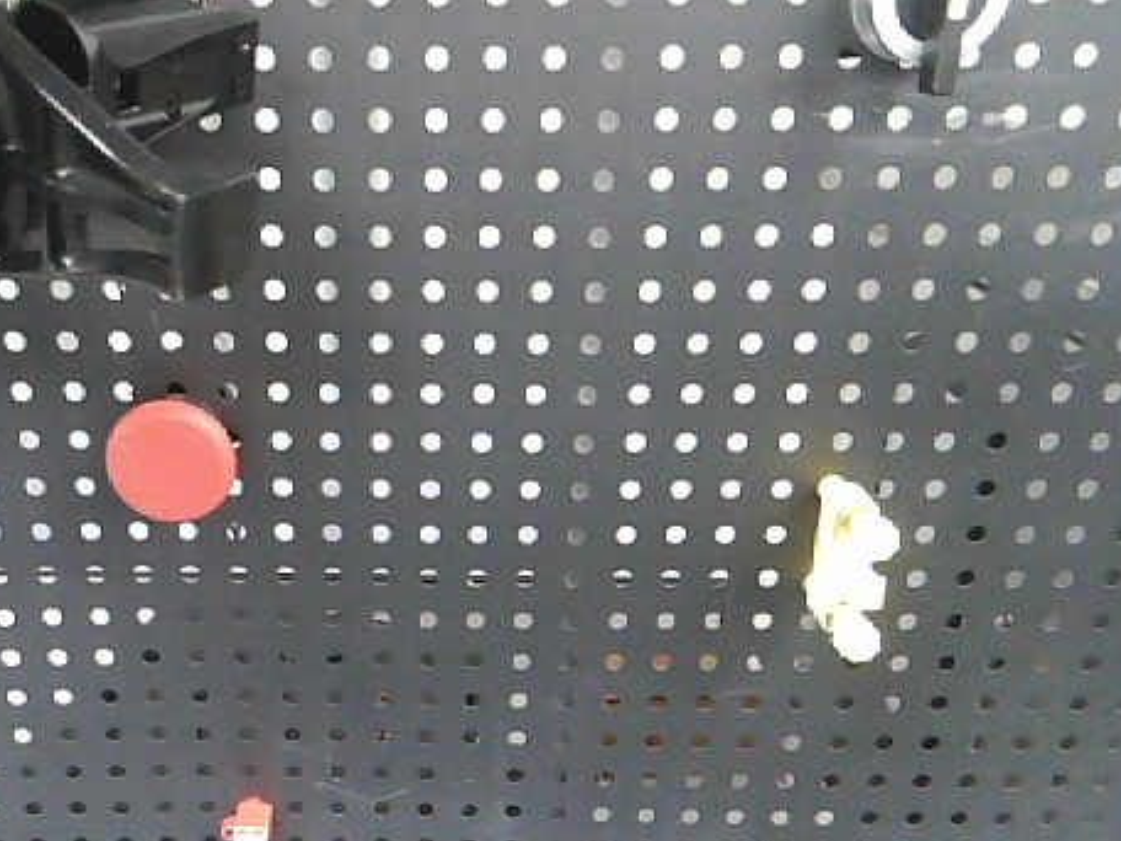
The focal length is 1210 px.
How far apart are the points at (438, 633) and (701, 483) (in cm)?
9.9
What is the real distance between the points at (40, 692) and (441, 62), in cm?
24.1
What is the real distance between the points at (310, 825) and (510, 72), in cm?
26.2
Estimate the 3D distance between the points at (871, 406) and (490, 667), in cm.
14.6
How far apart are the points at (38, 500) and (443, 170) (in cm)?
16.3
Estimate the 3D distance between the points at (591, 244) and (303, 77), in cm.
9.3
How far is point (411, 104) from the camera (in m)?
0.336
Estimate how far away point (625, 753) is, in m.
0.424
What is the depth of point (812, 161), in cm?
34.0
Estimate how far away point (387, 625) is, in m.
0.407
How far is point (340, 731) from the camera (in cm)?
42.7
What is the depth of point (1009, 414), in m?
0.372
